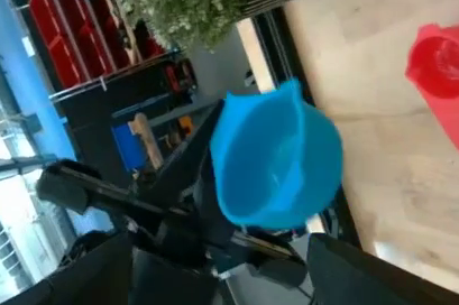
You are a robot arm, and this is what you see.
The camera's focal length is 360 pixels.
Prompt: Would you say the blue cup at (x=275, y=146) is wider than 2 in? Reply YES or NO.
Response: YES.

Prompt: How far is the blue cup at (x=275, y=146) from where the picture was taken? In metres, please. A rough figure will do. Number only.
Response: 0.18

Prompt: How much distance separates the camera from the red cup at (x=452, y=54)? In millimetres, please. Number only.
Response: 296

